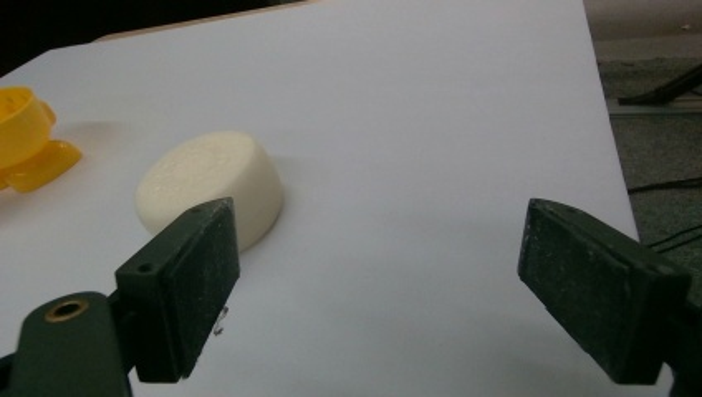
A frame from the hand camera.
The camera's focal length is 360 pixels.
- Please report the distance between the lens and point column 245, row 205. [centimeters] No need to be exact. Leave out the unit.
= 16
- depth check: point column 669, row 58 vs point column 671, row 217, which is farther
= point column 669, row 58
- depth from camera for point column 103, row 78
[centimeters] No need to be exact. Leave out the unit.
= 44
